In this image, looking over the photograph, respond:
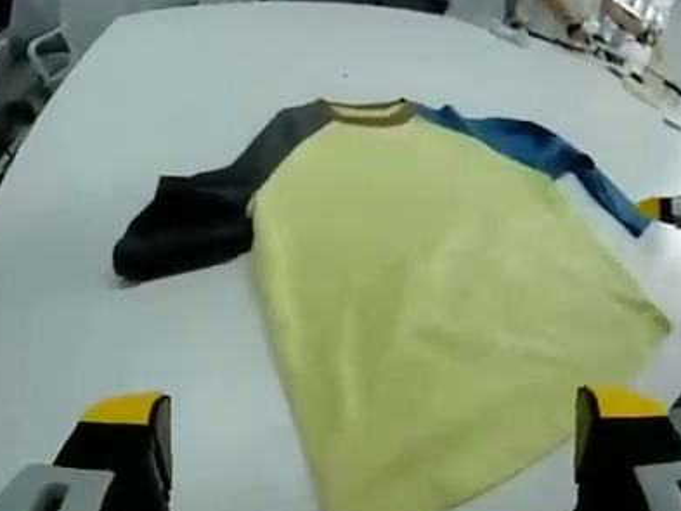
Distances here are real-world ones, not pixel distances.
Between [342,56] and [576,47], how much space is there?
4.277 feet

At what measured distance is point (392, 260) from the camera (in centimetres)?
28.5

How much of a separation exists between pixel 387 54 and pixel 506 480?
69.1 centimetres

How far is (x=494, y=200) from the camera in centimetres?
35.6

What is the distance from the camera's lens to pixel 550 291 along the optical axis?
0.936ft

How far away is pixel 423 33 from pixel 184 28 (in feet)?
1.906

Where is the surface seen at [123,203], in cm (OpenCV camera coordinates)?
(-19.9, -4.4, 29.3)

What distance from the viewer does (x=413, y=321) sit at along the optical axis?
0.829 ft

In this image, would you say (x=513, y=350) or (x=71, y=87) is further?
(x=71, y=87)

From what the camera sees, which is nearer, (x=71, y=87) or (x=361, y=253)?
(x=361, y=253)

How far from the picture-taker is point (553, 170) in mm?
416

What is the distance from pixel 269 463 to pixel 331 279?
0.136m

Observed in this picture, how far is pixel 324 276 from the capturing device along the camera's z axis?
26.8 centimetres

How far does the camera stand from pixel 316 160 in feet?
1.167

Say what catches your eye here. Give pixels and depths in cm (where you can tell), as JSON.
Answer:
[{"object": "yellow-bodied shirt", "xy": [423, 302], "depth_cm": 26.3}, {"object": "white table", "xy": [51, 267]}]

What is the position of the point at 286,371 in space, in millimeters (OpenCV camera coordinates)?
(-34, 72, 220)

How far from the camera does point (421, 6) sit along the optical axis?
84.50 inches

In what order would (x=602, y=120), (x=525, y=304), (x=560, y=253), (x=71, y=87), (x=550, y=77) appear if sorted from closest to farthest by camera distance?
(x=525, y=304) < (x=560, y=253) < (x=71, y=87) < (x=602, y=120) < (x=550, y=77)
